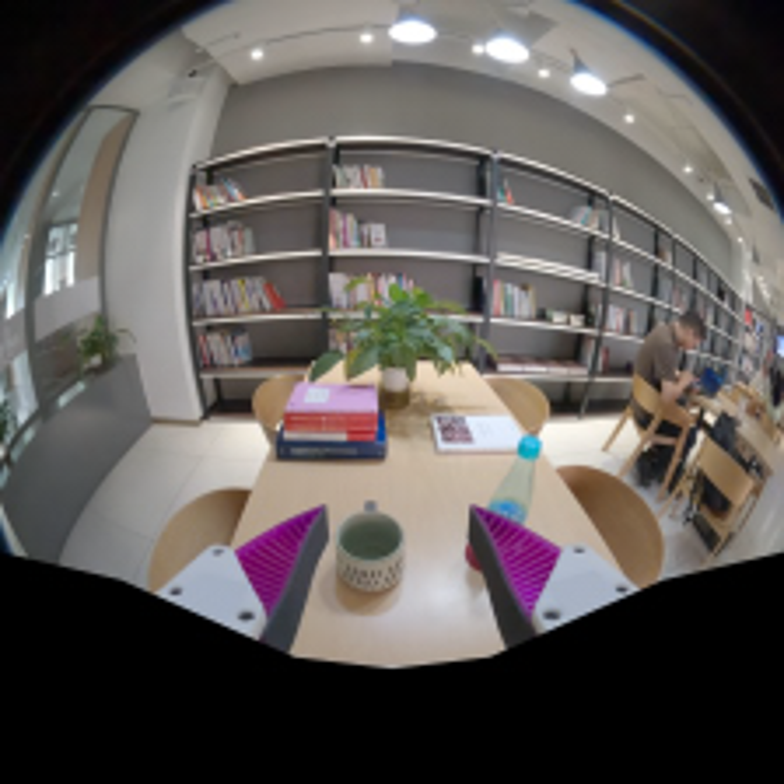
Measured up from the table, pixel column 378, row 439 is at 4.8 centimeters.
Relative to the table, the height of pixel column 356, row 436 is 5.9 centimeters.
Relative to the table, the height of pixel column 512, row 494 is 15.5 centimeters.
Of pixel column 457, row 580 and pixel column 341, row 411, pixel column 457, row 580 is lower.
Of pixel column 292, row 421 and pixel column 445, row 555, pixel column 445, row 555 is lower.
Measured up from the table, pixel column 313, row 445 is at 4.0 centimeters.
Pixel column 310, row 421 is 9.5 centimeters above the table.
